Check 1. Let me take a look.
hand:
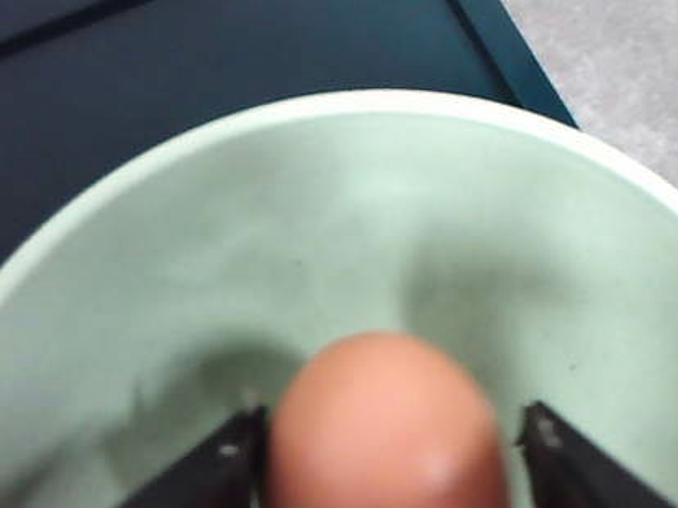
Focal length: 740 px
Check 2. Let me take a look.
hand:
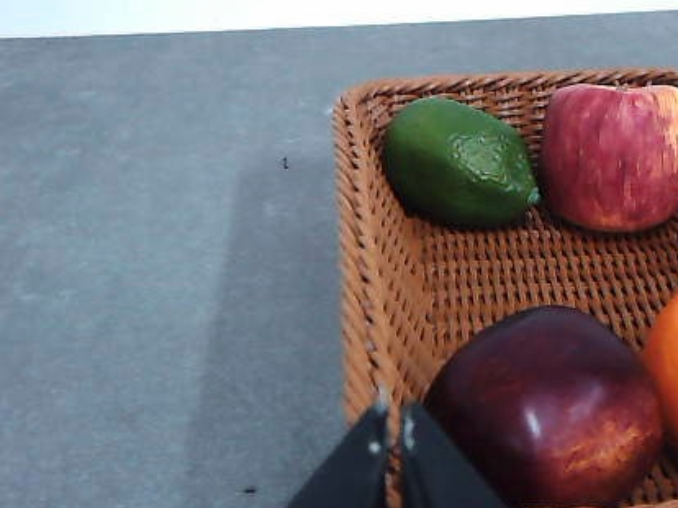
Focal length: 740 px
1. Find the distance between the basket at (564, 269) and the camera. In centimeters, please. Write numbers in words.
thirty-four centimetres
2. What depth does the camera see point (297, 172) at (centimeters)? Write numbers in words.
forty-six centimetres
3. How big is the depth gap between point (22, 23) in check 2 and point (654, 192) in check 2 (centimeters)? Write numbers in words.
thirty-eight centimetres
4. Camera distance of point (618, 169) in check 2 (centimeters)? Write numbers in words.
thirty-two centimetres
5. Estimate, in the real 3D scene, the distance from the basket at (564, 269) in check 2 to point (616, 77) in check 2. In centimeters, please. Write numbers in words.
twelve centimetres
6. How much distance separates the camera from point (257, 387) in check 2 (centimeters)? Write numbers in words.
thirty centimetres
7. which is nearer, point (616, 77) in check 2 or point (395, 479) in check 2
point (395, 479) in check 2
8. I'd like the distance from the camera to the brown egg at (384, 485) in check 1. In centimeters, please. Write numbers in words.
ten centimetres
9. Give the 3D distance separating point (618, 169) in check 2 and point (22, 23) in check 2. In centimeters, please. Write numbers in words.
fifty-eight centimetres
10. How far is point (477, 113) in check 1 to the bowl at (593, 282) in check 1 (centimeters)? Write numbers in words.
four centimetres
